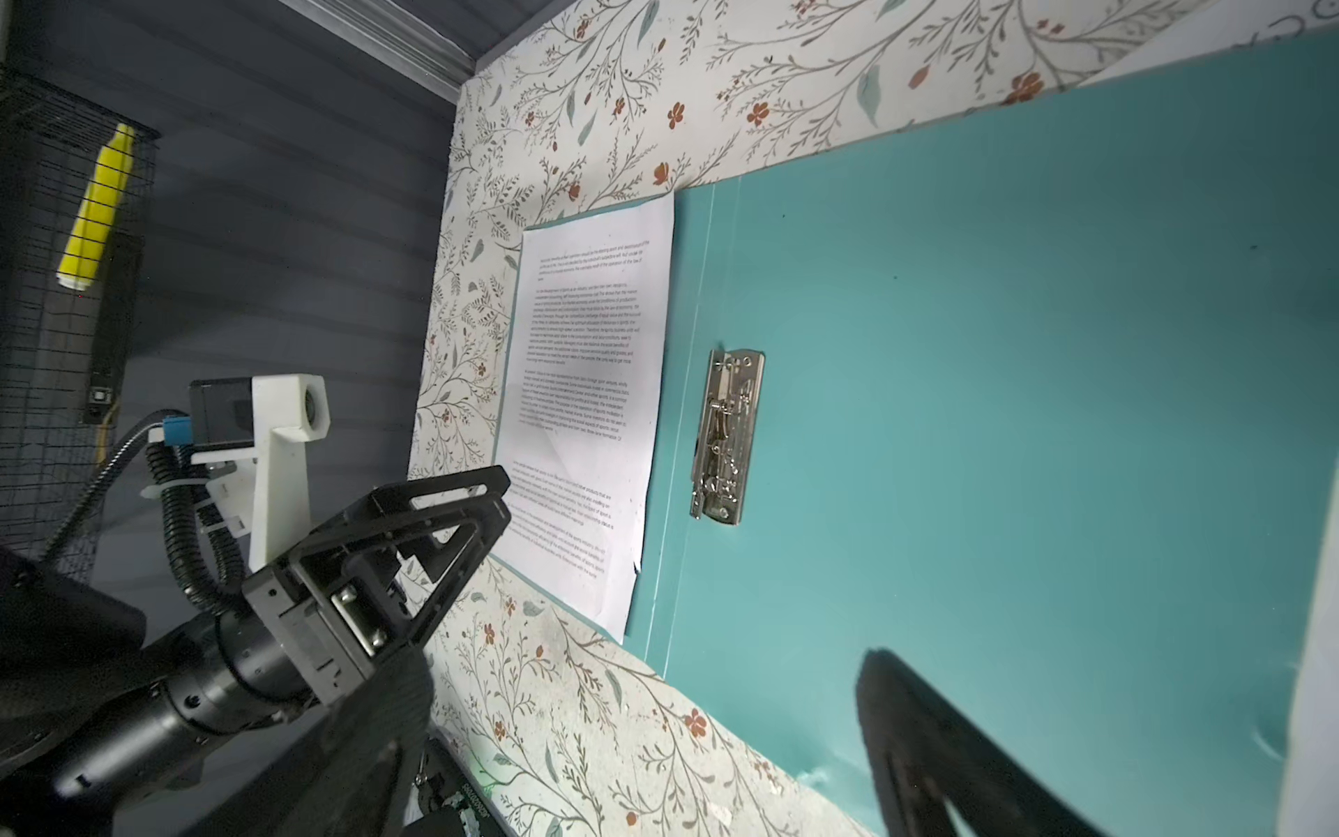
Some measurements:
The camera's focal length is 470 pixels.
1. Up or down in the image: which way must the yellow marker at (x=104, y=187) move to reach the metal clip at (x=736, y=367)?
down
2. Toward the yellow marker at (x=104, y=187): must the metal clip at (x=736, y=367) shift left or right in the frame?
left
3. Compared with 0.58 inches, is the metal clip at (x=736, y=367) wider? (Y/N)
Y
